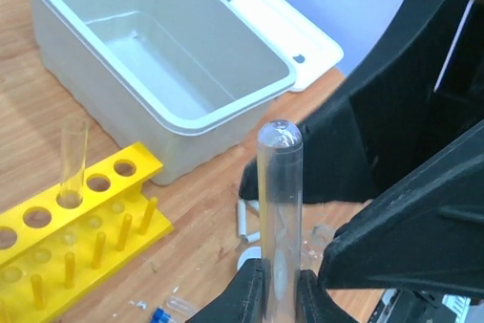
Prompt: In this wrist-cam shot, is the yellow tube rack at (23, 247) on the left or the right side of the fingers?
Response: left

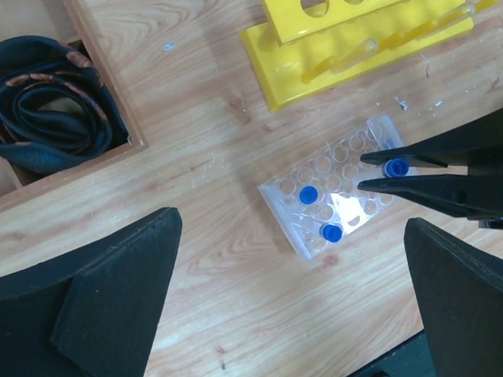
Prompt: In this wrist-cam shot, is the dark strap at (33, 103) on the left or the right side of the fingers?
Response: left

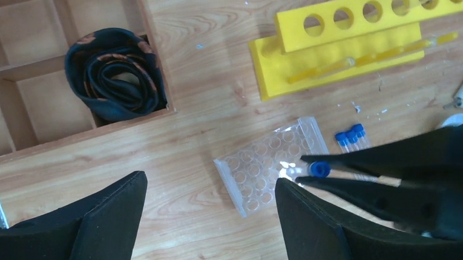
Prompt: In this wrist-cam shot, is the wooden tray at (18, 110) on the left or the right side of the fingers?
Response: left

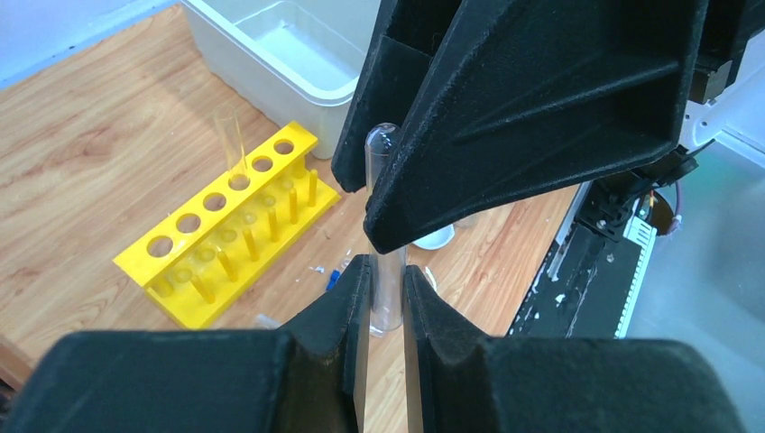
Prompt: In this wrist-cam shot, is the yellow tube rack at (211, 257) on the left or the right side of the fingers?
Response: left

